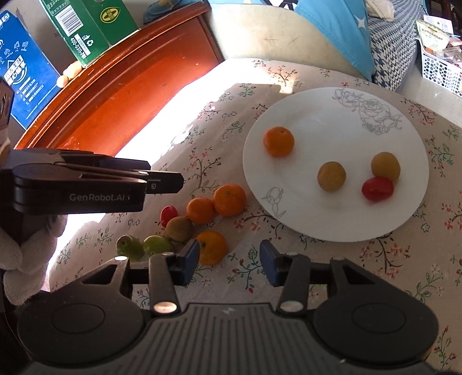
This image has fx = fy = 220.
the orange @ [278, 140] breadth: 3.2 cm
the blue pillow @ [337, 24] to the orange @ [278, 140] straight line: 20.4 cm
